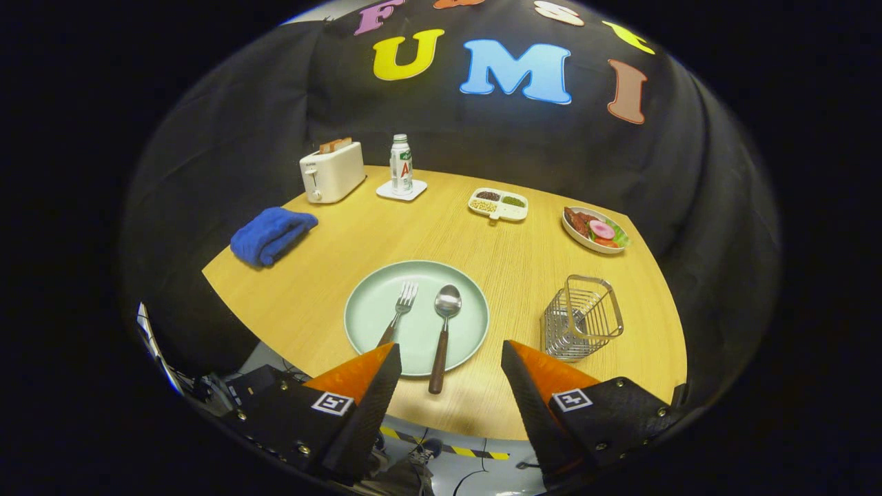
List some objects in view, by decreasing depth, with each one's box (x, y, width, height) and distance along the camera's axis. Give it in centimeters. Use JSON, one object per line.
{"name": "white bottle", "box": [390, 134, 23, 62], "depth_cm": 57.6}
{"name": "white divided dish", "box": [468, 187, 61, 34], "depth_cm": 56.3}
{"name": "white toaster", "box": [300, 142, 66, 61], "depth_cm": 53.9}
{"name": "blue towel", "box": [230, 207, 88, 60], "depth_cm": 36.4}
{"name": "spoon with wooden handle", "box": [429, 285, 33, 109], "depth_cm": 33.5}
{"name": "fork", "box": [377, 281, 41, 66], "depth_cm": 33.3}
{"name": "light green plate", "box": [344, 260, 145, 117], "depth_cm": 32.4}
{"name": "metal wire basket", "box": [540, 275, 84, 87], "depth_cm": 29.6}

